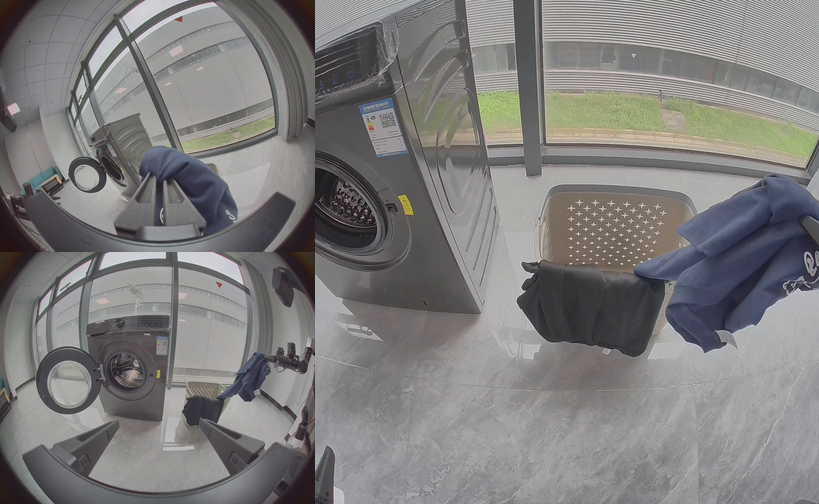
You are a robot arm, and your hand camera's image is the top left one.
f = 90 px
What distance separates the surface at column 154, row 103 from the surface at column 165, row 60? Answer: Around 554 mm
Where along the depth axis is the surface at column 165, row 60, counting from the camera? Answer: Around 885 mm
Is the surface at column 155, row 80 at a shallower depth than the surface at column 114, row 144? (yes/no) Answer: No
